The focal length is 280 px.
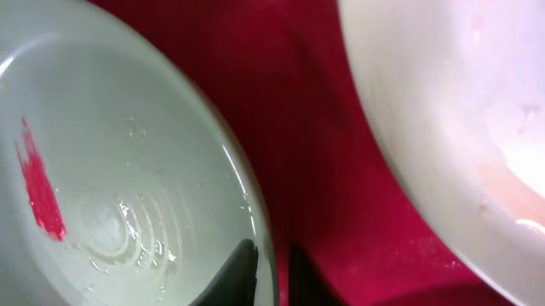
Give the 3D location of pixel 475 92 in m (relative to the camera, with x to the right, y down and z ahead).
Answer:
(0.050, -0.014, 0.066)

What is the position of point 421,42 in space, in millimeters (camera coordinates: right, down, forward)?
(36, -26, 66)

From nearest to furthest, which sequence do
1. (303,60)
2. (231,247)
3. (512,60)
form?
(512,60) < (303,60) < (231,247)

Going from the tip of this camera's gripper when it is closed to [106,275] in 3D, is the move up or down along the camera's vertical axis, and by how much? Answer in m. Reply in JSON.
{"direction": "down", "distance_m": 0.027}

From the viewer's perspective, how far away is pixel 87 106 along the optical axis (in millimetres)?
115

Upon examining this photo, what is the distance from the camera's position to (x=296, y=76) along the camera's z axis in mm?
86

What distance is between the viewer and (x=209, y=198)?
0.106 meters

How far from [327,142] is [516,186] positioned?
1.94 inches

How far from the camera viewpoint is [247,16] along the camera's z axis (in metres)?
0.087

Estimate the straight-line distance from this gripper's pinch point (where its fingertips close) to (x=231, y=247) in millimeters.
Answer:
19

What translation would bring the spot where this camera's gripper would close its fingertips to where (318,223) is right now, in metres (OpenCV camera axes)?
(0.017, -0.010, 0.001)

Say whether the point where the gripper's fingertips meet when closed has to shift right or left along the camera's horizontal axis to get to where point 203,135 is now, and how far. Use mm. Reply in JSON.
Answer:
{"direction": "left", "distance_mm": 24}

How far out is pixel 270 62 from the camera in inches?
3.48

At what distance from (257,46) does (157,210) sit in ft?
0.251

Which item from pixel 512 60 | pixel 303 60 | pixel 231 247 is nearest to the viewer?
pixel 512 60

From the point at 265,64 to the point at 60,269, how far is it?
157 mm

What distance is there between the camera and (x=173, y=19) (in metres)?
0.095

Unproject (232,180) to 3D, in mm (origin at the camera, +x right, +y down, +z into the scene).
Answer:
(-14, 10, 100)

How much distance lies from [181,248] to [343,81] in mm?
91

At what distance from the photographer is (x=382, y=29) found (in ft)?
0.220

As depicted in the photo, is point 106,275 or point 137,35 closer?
point 137,35

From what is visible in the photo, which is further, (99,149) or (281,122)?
(99,149)

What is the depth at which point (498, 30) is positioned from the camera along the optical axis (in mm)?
62

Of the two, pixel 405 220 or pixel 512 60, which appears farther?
pixel 405 220

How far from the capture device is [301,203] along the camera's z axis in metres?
0.096
